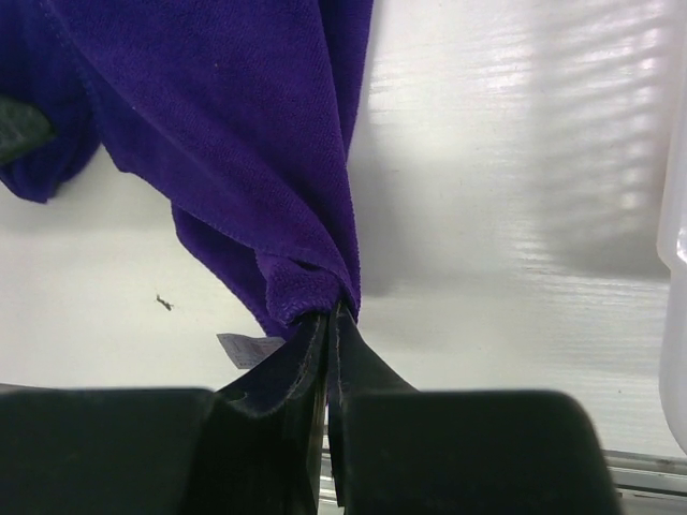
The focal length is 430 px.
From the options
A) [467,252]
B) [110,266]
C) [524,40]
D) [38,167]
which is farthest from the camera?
[110,266]

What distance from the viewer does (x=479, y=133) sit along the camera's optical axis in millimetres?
186

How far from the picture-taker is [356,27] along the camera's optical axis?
0.582ft

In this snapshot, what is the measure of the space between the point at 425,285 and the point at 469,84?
0.094 metres

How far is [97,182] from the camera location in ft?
0.792

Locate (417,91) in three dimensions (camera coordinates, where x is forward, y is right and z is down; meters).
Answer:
(0.188, 0.032, -0.075)

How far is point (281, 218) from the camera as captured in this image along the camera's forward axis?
0.526ft

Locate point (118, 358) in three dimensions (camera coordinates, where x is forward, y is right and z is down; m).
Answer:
(0.273, -0.147, 0.064)

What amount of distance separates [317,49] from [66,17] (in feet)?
0.379

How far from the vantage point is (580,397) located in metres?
0.206

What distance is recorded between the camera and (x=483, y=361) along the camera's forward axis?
21.3 cm

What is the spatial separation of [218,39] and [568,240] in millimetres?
174

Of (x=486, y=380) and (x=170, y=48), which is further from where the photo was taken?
(x=486, y=380)

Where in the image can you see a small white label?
(245, 348)

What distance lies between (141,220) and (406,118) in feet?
0.517

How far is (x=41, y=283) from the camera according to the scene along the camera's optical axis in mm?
272

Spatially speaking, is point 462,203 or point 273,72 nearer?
point 273,72

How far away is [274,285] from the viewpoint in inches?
5.48
